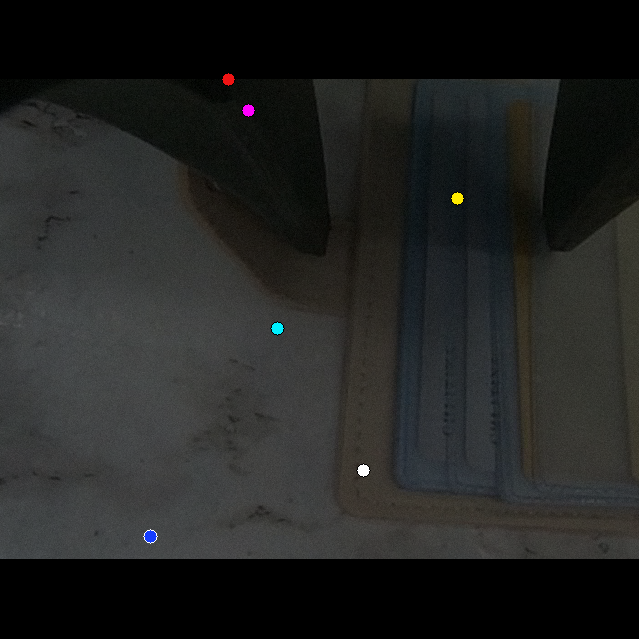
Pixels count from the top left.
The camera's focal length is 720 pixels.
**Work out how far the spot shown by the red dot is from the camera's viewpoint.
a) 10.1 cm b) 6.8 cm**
b

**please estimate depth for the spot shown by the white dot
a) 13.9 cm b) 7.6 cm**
a

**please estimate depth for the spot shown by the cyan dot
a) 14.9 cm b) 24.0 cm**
a

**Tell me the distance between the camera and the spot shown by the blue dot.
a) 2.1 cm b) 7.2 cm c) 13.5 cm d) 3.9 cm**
c

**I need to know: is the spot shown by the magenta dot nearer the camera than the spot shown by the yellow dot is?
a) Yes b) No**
a

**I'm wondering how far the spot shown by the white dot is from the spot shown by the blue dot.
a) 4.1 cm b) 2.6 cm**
a

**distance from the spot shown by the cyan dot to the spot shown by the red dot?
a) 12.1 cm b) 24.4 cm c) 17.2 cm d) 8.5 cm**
d

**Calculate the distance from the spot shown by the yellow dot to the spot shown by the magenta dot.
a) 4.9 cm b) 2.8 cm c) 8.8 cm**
c

